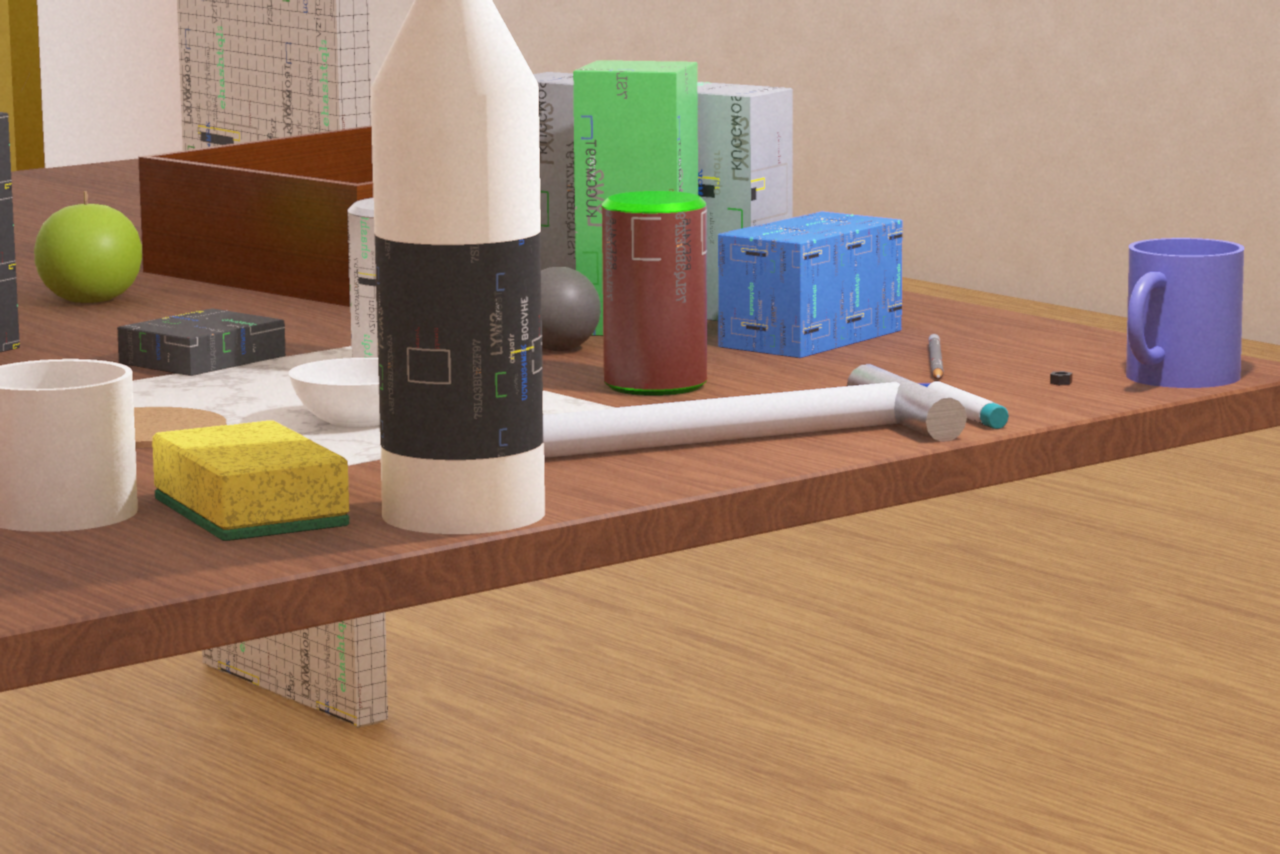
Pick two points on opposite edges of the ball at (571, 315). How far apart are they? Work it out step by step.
Real size ≈ 5.4 cm
Opposite edges: (571, 268), (571, 348)
Size in the image = 348 − 268 = 80 px
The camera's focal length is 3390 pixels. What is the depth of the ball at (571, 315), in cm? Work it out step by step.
Depth = focal length × real size ÷ size in the image = 3390 × 5.4 ÷ 80 = 228.8 cm
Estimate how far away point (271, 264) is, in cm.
251.0
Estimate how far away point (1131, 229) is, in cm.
583.2
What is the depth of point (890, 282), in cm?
232.7
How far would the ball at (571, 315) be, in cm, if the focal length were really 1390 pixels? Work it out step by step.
Depth = focal length × real size ÷ size in the image = 1390 × 5.4 ÷ 80 = 93.8 cm
